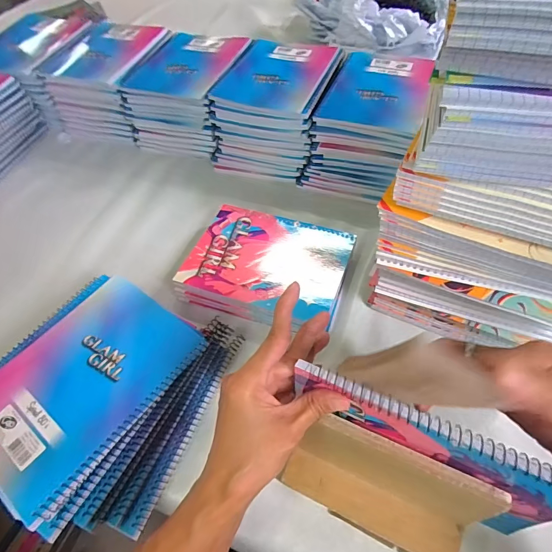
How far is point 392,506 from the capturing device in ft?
1.13

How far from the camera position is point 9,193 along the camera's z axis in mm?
671

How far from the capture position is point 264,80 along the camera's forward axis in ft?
1.98

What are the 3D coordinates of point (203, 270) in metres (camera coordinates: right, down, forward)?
(-0.092, -0.007, 0.489)

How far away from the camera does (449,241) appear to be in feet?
1.08

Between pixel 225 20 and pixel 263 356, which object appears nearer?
pixel 263 356

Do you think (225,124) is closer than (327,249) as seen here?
No

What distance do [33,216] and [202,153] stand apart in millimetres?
293

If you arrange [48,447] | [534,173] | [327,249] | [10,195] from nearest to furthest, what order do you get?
[534,173]
[48,447]
[327,249]
[10,195]

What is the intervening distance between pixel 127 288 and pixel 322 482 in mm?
281

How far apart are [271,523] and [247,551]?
31 millimetres

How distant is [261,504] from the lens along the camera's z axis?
1.166 feet

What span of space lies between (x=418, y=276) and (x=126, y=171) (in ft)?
1.77

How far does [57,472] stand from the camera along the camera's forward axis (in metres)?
0.32

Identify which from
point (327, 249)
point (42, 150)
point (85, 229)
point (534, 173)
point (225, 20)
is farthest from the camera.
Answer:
point (225, 20)

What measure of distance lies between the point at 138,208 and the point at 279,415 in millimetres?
464

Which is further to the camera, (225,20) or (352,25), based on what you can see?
(225,20)

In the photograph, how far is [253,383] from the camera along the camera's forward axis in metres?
0.27

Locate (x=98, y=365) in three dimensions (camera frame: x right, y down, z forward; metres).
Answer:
(-0.173, 0.087, 0.371)

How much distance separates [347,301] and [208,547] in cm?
30.8

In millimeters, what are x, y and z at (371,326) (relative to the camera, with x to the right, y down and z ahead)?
(116, 62, 465)

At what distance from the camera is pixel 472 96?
23.8cm

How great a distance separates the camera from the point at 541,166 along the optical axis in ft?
0.83
